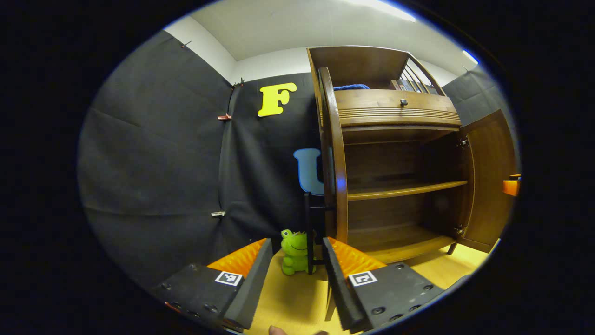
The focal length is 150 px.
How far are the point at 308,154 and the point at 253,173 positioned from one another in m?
0.380

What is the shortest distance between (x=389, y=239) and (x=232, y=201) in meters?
0.947

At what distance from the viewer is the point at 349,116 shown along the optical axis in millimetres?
411

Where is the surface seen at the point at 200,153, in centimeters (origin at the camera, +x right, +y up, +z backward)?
(-53.4, 9.8, -69.8)

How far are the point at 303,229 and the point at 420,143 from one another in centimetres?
96.1

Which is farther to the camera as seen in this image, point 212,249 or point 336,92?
point 212,249

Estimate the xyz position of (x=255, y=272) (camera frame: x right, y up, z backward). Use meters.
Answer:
(-0.027, -0.077, -0.073)

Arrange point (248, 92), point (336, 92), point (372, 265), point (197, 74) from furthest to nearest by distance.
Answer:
point (248, 92), point (197, 74), point (336, 92), point (372, 265)

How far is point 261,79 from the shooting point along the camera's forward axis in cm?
102.4

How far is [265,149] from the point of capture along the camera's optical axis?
0.946 meters

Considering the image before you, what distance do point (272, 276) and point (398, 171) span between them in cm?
85.7

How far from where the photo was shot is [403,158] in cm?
67.9

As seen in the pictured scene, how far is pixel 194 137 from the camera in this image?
64.6 cm

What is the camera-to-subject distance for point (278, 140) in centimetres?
93.7

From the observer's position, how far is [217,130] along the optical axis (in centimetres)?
84.6

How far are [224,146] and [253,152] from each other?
0.678 feet

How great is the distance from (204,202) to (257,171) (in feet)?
1.320

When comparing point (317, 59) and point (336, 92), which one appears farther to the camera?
point (317, 59)

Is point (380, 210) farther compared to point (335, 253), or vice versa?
point (380, 210)

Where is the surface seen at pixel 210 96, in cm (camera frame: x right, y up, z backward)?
(-56.2, 54.3, -74.1)

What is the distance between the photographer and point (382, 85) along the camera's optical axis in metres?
0.725

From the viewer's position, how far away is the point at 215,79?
2.470 feet

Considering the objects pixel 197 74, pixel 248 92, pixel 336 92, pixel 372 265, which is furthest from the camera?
pixel 248 92
